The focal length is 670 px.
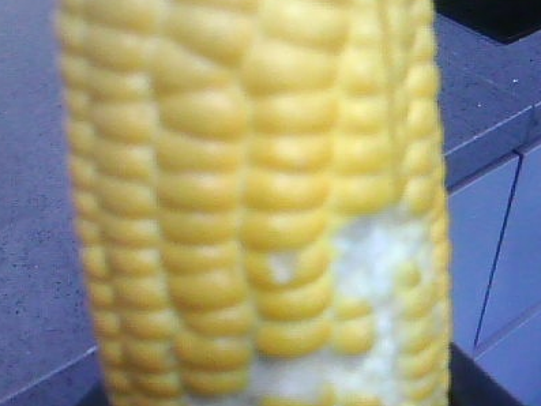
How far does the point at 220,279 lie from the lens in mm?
72

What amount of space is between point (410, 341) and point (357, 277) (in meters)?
0.01

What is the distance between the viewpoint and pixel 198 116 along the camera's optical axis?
6.7cm

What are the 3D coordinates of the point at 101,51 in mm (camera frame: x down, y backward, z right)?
(-15, -67, -17)

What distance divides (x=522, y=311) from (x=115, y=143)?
896 millimetres

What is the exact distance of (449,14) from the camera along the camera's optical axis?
77.2cm

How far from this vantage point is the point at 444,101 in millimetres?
646

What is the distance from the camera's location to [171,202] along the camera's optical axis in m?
0.07

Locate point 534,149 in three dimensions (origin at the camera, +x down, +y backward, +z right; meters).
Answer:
(-0.054, -0.673, 0.267)

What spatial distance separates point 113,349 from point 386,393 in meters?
0.03

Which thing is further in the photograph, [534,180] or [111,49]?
[534,180]

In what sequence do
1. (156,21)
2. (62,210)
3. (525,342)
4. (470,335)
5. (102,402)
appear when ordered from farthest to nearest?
(525,342)
(470,335)
(62,210)
(102,402)
(156,21)

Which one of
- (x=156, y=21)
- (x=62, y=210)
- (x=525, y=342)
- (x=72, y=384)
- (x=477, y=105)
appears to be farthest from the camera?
(x=525, y=342)

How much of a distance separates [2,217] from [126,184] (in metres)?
0.49

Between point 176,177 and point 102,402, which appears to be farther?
point 102,402

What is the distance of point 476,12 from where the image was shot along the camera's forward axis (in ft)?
2.51

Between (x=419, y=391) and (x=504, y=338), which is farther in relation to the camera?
(x=504, y=338)

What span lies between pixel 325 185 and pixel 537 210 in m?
0.74

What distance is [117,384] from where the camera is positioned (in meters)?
0.08

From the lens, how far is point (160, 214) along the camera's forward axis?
0.233ft

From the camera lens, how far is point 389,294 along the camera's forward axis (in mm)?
78

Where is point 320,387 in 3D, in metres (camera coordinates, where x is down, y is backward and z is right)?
(0.021, -0.076, 0.006)

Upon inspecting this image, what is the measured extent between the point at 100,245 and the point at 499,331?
2.863 ft
